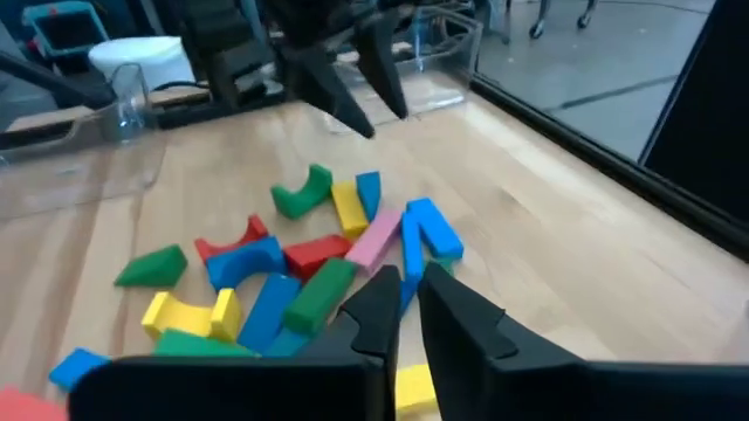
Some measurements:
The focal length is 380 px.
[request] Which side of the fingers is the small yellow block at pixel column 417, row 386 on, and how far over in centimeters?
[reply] right by 1.4
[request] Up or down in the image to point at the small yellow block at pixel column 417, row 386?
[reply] down
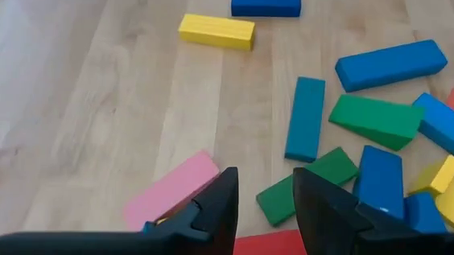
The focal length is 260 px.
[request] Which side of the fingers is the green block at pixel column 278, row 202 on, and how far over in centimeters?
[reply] right by 1.7
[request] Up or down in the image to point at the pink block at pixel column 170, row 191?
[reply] down
